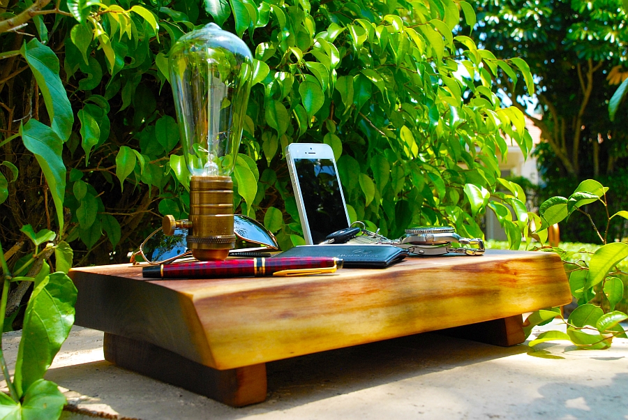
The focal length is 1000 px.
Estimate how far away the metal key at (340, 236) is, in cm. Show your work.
Edge pixels: (320, 243), (360, 232)
Real size across the line of sight ≈ 3.7 cm
Apparent size = √((360 - 320)² + (243 - 232)²) = 41 px
Distance = focal length · real size / apparent size = 1000 · 3.7 / 41 = 90.2 cm
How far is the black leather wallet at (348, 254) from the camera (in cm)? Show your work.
Edge pixels: (274, 256), (406, 256)
Real size across the line of sight ≈ 10.5 cm
Apparent size = 406 - 274 = 132 px
Distance = focal length · real size / apparent size = 1000 · 10.5 / 132 = 79.5 cm
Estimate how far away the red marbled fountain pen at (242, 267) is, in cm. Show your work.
Edge pixels: (142, 270), (342, 264)
Real size across the line of sight ≈ 14.4 cm
Apparent size = √((342 - 142)² + (270 - 264)²) = 200 px
Distance = focal length · real size / apparent size = 1000 · 14.4 / 200 = 72.0 cm
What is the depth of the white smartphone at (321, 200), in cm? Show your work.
Edge pixels: (297, 143), (321, 242)
Real size across the line of sight ≈ 9.8 cm
Apparent size = √((321 - 297)² + (242 - 143)²) = 102 px
Distance = focal length · real size / apparent size = 1000 · 9.8 / 102 = 96.1 cm
